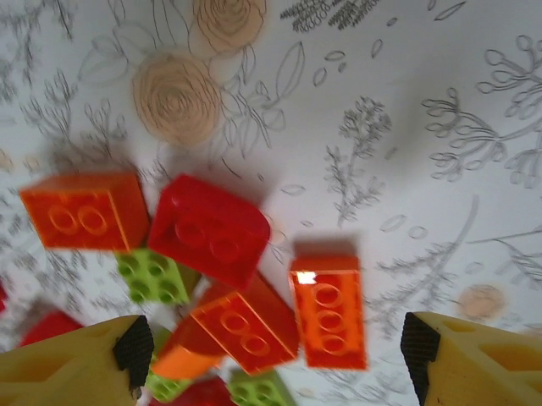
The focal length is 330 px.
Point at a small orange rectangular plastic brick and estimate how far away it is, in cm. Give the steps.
Location: (324, 282)
Edges: (297, 316), (362, 311)
Span in pixels = sqrt((362 - 297)^2 + (316 - 311)^2) = 65 px
True span ≈ 3.1 cm
Distance from the camera = focal length * true span / span in pixels = 330 * 3.1 / 65 = 15.7 cm
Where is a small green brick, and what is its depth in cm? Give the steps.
Location: (155, 278)
Edges: (120, 274), (199, 278)
Span in pixels = sqrt((199 - 120)^2 + (278 - 274)^2) = 79 px
True span ≈ 3.8 cm
Distance from the camera = focal length * true span / span in pixels = 330 * 3.8 / 79 = 15.9 cm
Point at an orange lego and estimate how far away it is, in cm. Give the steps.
Location: (251, 321)
Edges: (215, 284), (289, 360)
Span in pixels = sqrt((289 - 215)^2 + (360 - 284)^2) = 106 px
True span ≈ 5.2 cm
Distance from the camera = focal length * true span / span in pixels = 330 * 5.2 / 106 = 16.2 cm
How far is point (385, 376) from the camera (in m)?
0.184
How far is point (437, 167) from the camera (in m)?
0.127
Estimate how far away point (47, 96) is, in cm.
14.7
